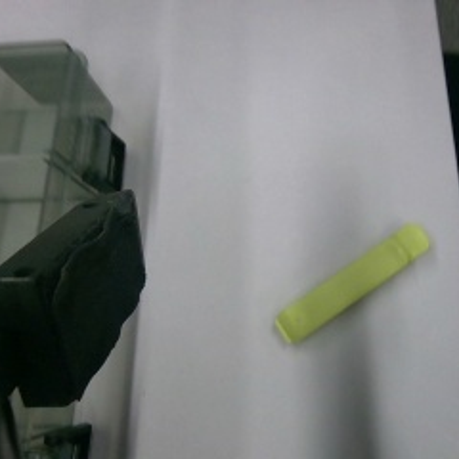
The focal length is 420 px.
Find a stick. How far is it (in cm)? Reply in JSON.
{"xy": [352, 284], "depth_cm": 16.1}
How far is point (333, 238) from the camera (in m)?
0.177
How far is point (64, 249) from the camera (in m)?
0.068
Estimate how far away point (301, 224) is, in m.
0.180
